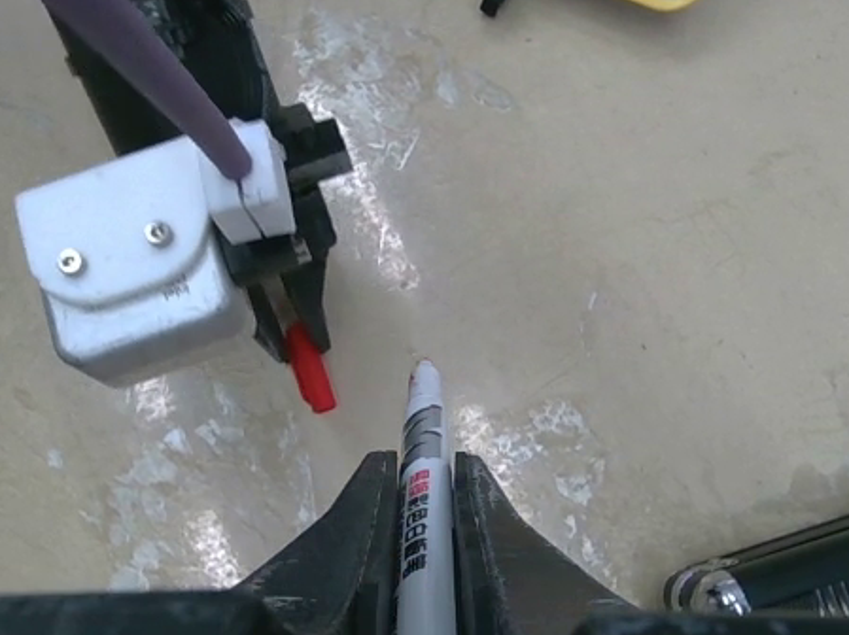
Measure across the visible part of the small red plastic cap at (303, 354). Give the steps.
Real size ≈ 4.1 cm
Endpoints: (293, 324), (324, 411)
Size in pixels = √((324 - 293)² + (411 - 324)²) = 92 px
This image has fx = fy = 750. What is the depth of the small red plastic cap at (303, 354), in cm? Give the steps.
Distance = focal length · real size / size in pixels = 750 · 4.1 / 92 = 33.4 cm
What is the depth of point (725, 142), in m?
0.367
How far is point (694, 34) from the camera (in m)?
0.378
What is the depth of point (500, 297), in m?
0.348
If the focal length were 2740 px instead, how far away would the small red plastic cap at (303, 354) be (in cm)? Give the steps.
Distance = focal length · real size / size in pixels = 2740 · 4.1 / 92 = 122.1 cm
